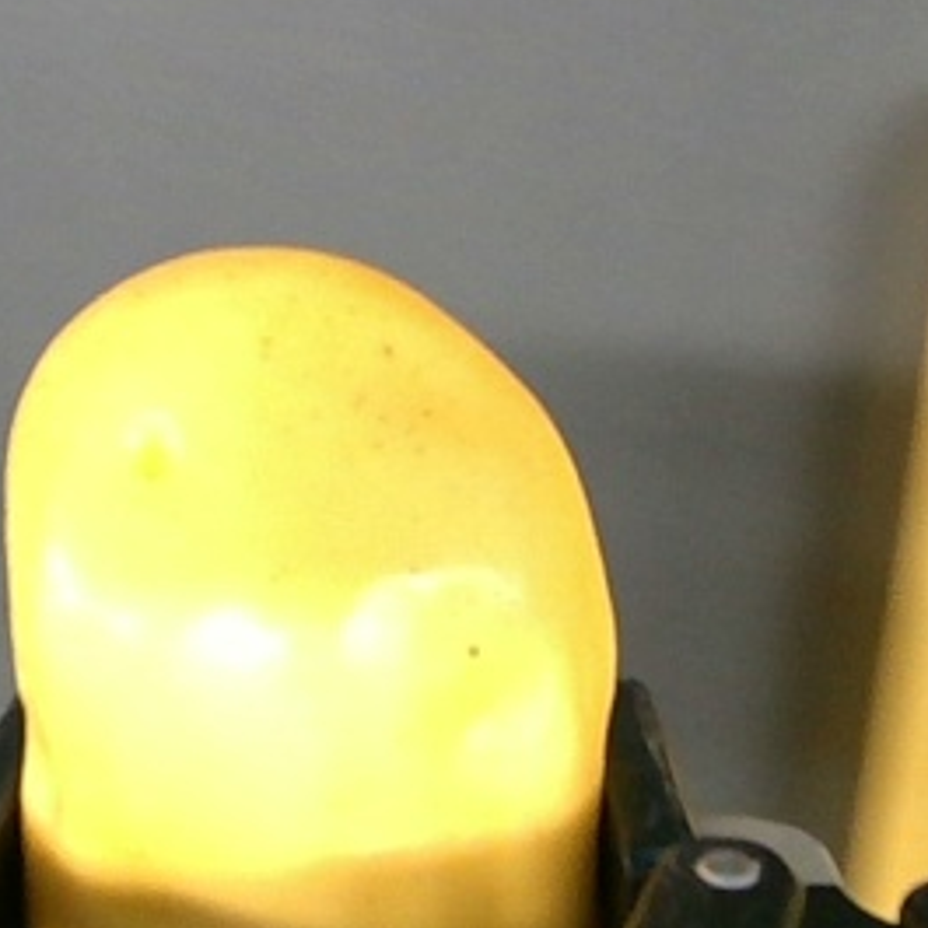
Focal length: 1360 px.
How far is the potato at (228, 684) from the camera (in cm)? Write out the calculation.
Actual span ~ 5.8 cm
Endpoints: (15, 684), (614, 684)
Span in pixels = 614 - 15 = 599 px
Distance = focal length * actual span / span in pixels = 1360 * 5.8 / 599 = 13.2 cm
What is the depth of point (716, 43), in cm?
33.3
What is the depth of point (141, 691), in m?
0.121
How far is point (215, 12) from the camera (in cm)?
33.3
